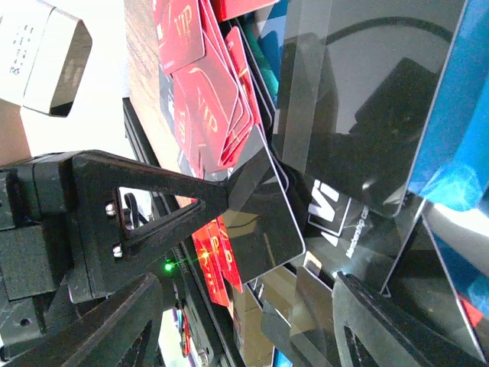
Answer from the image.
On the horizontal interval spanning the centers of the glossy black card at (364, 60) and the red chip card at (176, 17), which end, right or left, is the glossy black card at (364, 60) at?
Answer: right
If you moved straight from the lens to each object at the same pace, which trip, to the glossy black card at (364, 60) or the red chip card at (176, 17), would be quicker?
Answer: the glossy black card
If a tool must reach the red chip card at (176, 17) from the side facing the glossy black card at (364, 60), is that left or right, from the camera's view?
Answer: right
